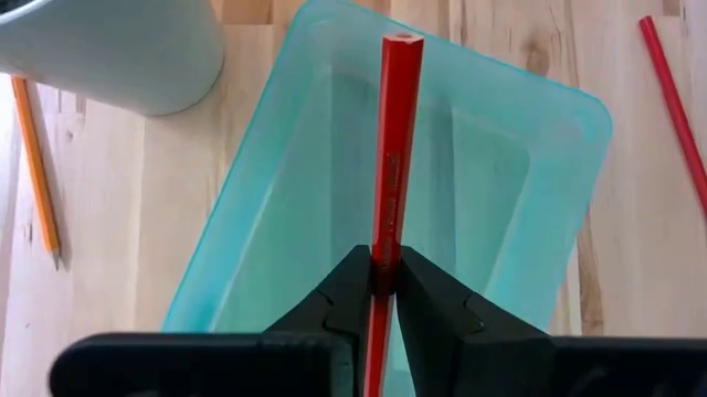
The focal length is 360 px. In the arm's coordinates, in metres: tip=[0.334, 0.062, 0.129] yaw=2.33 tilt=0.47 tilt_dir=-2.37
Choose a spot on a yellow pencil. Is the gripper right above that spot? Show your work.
Yellow pencil: at (35, 165)
Where the gripper would land: (372, 253)
Offset right in the picture ≈ -0.236 m
Offset up in the picture ≈ 0.062 m
Picture right, in the arm's axes = (cos(yaw), sin(yaw)) = (cos(2.33), sin(2.33)) = (-0.688, 0.725)
Picture up, in the arm's axes = (-sin(yaw), cos(yaw)) = (-0.725, -0.688)
Move = offset right * picture right + offset up * picture up = -0.236 * (-0.688, 0.725) + 0.062 * (-0.725, -0.688) = (0.117, -0.214) m
Goal = tip + move = (0.334, 0.062) + (0.117, -0.214) = (0.451, -0.152) m
Length of the move = sqrt(0.117^2 + (-0.214)^2) = 0.244 m
Lined up (within 0.02 m)? 0.244 >= 0.02, so no
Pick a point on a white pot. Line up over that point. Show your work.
White pot: at (122, 50)
Where the gripper would land: (372, 253)
Offset right in the picture ≈ -0.116 m
Offset up in the picture ≈ 0.094 m
Picture right, in the arm's axes = (cos(yaw), sin(yaw)) = (cos(2.33), sin(2.33)) = (-0.688, 0.725)
Picture up, in the arm's axes = (-sin(yaw), cos(yaw)) = (-0.725, -0.688)
Move = offset right * picture right + offset up * picture up = -0.116 * (-0.688, 0.725) + 0.094 * (-0.725, -0.688) = (0.012, -0.149) m
Goal = tip + move = (0.334, 0.062) + (0.012, -0.149) = (0.346, -0.087) m
Length of the move = sqrt(0.012^2 + (-0.149)^2) = 0.149 m
Lined up already (within 0.02 m)? 0.149 >= 0.02, so no
